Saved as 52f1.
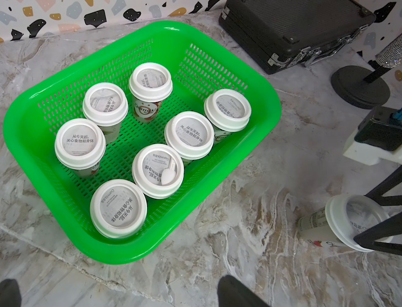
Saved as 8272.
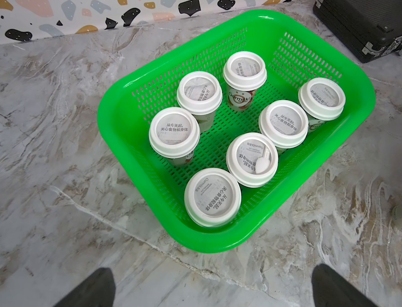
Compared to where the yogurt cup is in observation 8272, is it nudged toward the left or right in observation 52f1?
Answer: Left.
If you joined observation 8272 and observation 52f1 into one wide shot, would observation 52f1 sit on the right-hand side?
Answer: Yes.
